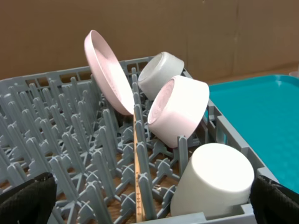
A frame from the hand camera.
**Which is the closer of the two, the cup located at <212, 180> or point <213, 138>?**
cup located at <212, 180>

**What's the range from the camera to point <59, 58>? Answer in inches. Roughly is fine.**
22

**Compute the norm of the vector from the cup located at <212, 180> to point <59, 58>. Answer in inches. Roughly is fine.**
22

